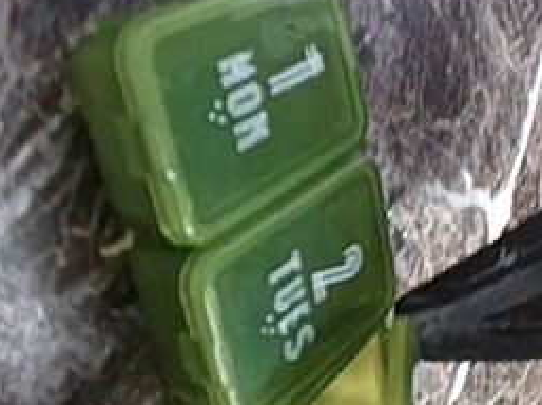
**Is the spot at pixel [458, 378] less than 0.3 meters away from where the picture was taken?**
Yep.

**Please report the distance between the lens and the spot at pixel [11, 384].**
0.095 meters.

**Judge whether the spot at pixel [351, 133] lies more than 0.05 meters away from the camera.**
Yep.

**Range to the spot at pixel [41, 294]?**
0.097 meters.

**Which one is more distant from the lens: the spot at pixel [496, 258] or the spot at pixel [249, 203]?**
The spot at pixel [496, 258].

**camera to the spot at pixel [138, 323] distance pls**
0.110 meters.

